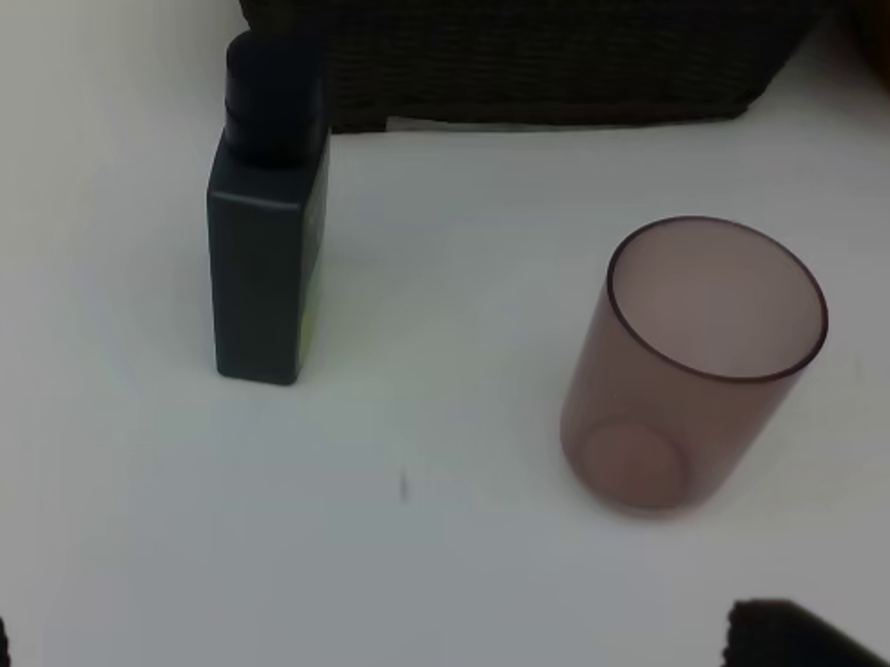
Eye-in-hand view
Question: Any idea how wide the mauve cup is? Use a full sentence.
Answer: The physical width of the mauve cup comes out to 6.4 centimetres.

Question: Tell me the actual length of the mauve cup. Use a full sentence.
Answer: In real life, the mauve cup is about 10.4 centimetres long.

Question: Can you measure the bottle at (x=267, y=178) to the mauve cup at (x=711, y=321)? Use a full sentence.
Answer: Measured in 3D, the distance from the bottle at (x=267, y=178) to the mauve cup at (x=711, y=321) is 16.7 centimetres.

